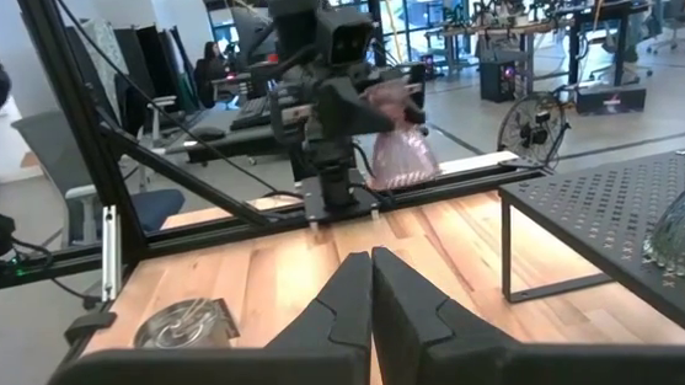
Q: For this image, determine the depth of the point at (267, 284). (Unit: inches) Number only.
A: 21.8
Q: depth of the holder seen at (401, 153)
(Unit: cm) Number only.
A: 36.0
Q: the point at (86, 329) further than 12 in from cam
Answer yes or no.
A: yes
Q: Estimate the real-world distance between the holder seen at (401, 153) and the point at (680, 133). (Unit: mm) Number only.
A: 3767
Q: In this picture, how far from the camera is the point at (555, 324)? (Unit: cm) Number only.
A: 40.9
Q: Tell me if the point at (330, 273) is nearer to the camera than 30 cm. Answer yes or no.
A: no
